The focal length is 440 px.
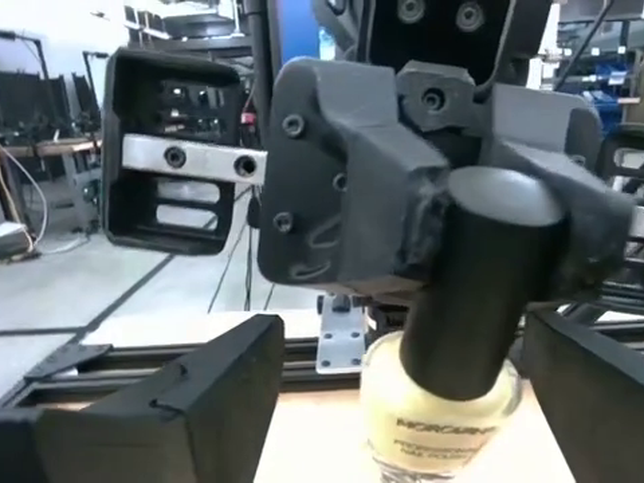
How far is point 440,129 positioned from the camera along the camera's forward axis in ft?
0.426

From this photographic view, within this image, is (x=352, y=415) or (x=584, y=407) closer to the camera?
(x=584, y=407)

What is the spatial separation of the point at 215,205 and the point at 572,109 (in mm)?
103

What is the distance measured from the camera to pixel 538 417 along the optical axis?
0.364 meters

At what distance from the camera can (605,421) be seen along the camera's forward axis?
2.76 inches

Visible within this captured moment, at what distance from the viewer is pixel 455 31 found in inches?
5.34

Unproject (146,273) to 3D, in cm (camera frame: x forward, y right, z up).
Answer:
(315.4, -121.5, -22.2)

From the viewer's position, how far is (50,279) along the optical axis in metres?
3.161

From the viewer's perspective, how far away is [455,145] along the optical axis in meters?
0.129

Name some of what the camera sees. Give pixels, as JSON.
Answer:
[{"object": "nail polish bottle", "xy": [443, 405]}]

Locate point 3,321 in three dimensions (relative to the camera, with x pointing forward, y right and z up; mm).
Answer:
(2596, -1786, -451)

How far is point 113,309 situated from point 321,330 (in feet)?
8.151

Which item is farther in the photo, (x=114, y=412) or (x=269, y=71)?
(x=269, y=71)

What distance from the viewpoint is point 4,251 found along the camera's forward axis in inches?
143.57

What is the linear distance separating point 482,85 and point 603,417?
0.105m

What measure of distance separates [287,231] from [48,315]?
2966 mm

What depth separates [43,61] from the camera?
14.603 ft

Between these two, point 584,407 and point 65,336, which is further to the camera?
point 65,336
